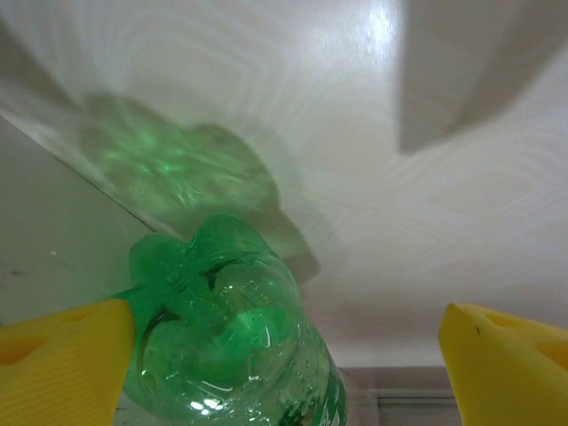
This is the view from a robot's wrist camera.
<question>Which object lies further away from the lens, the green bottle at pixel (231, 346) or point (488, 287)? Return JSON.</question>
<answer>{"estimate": "point (488, 287)"}</answer>
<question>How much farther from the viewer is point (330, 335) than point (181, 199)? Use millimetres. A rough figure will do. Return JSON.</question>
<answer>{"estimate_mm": 169}</answer>
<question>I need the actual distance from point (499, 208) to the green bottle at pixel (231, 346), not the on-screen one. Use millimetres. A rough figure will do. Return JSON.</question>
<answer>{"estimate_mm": 98}</answer>
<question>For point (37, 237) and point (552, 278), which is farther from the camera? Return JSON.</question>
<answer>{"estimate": "point (552, 278)"}</answer>
